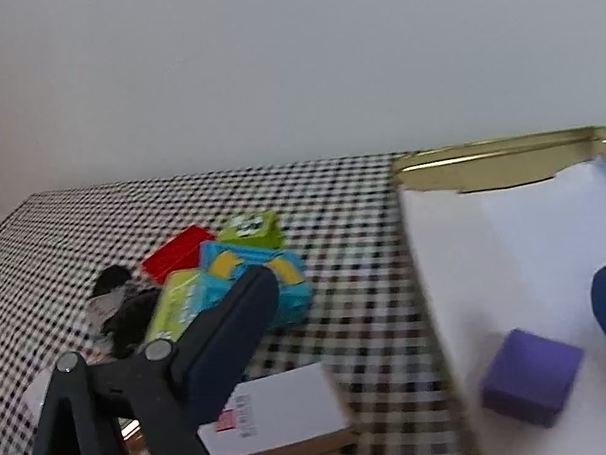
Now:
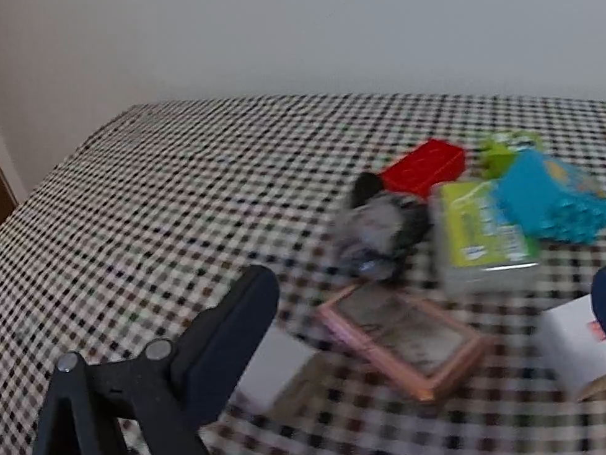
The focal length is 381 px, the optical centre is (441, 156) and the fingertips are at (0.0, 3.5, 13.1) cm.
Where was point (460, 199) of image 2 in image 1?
[177, 287]
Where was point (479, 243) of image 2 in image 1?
[168, 330]
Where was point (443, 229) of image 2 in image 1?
[155, 315]
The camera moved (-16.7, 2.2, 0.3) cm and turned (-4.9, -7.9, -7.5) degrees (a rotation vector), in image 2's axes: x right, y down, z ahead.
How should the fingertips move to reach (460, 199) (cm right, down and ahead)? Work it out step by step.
Same point in image 1: (177, 287)
Lens distortion: too large to triangulate
Estimated depth ≈ 22.1 cm
Right of the camera = (x − centre x) × depth ÷ focal length = (460 − 441) × 22.1 ÷ 381 = 1.1 cm
Down from the camera = (y − centre y) × depth ÷ focal length = (199 − 156) × 22.1 ÷ 381 = 2.5 cm
From the fingertips = (right, down, depth) − fingertips = (1.1, 2.5, 22.1) − (0.0, 3.5, 13.1) = (1.1, -1.0, 9.0) cm
Would closing now pinch that exact spot? no
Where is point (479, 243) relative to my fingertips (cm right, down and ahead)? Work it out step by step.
Same point in image 1: (168, 330)
Lens distortion: too large to triangulate
Estimated depth ≈ 19.0 cm
Right of the camera = (x − centre x) × depth ÷ focal length = (479 − 441) × 19.0 ÷ 381 = 1.9 cm
Down from the camera = (y − centre y) × depth ÷ focal length = (243 − 156) × 19.0 ÷ 381 = 4.3 cm
From the fingertips = (right, down, depth) − fingertips = (1.9, 4.3, 19.0) − (0.0, 3.5, 13.1) = (1.9, 0.8, 5.9) cm
Would closing now pinch that exact spot? no
